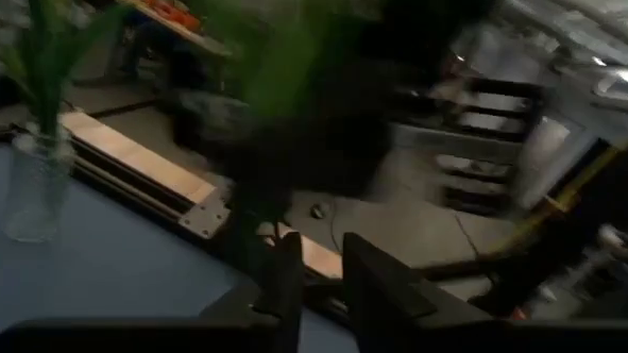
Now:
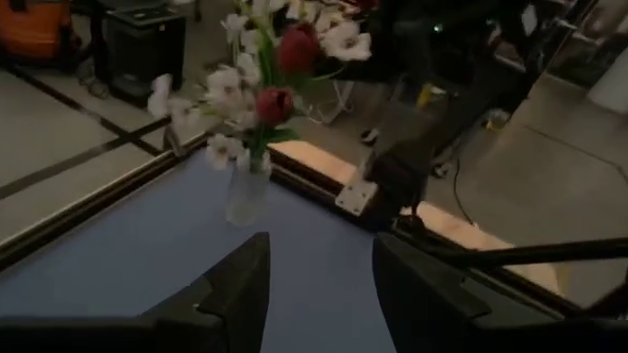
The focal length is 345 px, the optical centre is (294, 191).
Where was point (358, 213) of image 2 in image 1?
[207, 235]
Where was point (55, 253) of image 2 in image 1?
out of view
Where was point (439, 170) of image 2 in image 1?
[318, 212]
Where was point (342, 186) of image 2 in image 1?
[194, 203]
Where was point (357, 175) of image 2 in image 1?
[212, 196]
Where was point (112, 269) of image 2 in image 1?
out of view
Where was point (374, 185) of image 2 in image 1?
[233, 205]
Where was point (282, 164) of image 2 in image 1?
[119, 172]
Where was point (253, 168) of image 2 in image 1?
[47, 157]
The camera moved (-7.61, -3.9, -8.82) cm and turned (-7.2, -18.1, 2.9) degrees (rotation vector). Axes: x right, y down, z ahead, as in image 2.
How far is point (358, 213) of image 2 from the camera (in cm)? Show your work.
Match in image 1: (207, 235)
Lens distortion: small
With the camera's turn undone = (207, 235) rotated by (7.2, 18.1, -2.9) degrees = (319, 192)
Disparity in x = 319 - 358 = -39 px
Pixels from centre = 319 - 294 = 25 px
Depth = (focal length * move right - pixels from centre * move ahead) / disparity = (345 * (-7.61) - 25 * (-8.82)) / (-39) = (-2625.45 - (-220.5)) / (-39) = -2404.95 / (-39) = 61.7 cm
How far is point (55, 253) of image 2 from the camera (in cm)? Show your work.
Match in image 1: out of view, so can't triangulate
Estimated depth ≈ 43.5 cm
